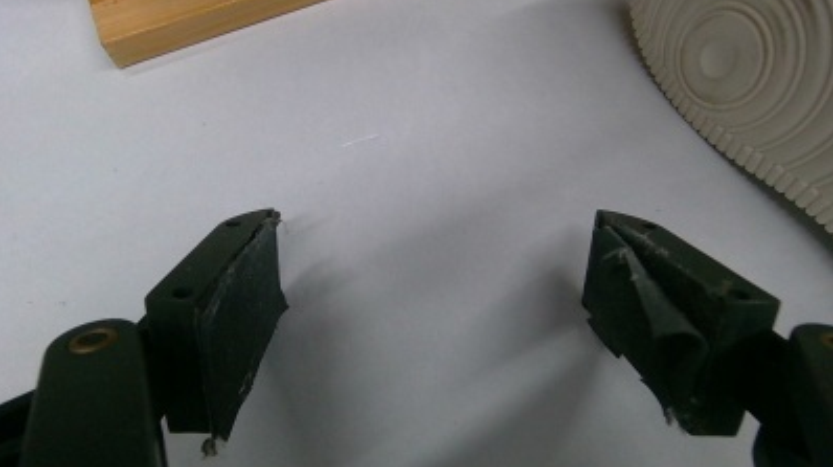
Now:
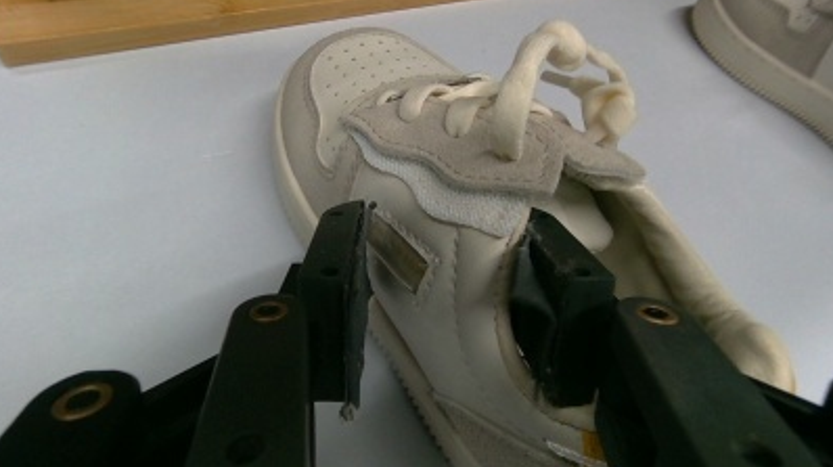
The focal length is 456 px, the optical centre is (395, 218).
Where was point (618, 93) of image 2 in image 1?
moved
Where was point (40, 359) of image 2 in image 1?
hidden
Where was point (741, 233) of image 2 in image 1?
out of view
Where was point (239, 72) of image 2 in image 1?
[370, 34]
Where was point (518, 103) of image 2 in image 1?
moved
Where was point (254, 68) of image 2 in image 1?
[386, 27]
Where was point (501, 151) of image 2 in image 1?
moved
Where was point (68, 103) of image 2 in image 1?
[186, 100]
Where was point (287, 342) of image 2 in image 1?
on the gripper
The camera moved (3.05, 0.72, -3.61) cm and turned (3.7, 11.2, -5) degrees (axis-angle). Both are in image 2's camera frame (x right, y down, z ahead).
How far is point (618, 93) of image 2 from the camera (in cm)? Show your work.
Match in image 1: it moved, so can't triangulate
Depth by eye: about 10.6 cm
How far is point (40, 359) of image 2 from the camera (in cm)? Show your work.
Match in image 1: hidden, so can't triangulate
Depth by eye: about 11.5 cm
